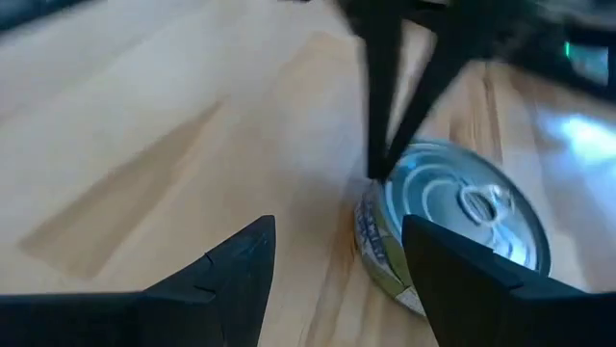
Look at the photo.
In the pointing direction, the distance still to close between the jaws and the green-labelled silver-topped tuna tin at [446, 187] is 45 millimetres.
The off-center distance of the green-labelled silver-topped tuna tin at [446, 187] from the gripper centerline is 54 millimetres to the right.
